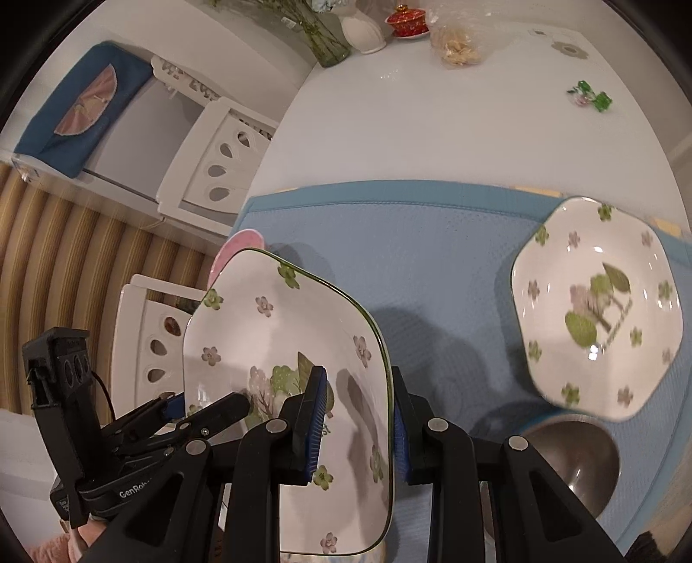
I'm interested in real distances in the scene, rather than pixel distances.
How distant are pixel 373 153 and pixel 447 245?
0.24 meters

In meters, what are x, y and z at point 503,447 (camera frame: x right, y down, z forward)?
(0.048, 0.045, 0.064)

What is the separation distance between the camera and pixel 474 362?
0.23 metres

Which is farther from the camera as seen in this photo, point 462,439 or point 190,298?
point 190,298

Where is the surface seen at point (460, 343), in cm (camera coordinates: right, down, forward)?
(10.9, 3.8, 24.3)

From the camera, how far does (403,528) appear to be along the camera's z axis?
0.22 m

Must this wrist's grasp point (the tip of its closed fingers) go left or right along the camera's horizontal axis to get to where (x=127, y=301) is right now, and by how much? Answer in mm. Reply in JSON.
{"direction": "left", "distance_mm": 467}

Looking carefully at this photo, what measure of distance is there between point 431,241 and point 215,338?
242 mm

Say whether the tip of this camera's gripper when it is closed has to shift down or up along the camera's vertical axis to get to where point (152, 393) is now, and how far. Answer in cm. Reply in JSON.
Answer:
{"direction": "down", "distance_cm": 16.5}

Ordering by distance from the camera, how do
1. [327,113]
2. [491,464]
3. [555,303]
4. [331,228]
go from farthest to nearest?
[327,113]
[331,228]
[555,303]
[491,464]

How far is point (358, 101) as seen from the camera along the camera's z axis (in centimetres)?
46.4

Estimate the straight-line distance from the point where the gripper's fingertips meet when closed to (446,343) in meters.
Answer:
0.16

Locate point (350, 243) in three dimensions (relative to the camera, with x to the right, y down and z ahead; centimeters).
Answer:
(0.3, -8.5, 36.3)

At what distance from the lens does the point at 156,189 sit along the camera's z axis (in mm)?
745

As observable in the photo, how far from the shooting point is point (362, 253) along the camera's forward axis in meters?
0.35

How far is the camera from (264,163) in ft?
1.73

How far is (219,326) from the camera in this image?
0.18 metres

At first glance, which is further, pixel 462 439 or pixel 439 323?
pixel 439 323

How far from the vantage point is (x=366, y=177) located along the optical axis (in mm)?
394

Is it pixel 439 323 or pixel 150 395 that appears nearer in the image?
pixel 439 323

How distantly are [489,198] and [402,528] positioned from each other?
38.5 cm

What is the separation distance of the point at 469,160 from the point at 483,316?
25.3 cm

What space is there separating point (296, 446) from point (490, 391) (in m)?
0.20

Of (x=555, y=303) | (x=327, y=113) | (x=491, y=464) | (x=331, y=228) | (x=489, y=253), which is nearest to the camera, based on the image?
(x=491, y=464)

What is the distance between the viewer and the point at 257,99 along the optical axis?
23.25 inches

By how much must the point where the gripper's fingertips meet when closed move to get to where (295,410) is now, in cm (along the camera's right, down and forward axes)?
(-2.0, 0.1, -4.0)

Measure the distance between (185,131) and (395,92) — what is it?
2.817 feet
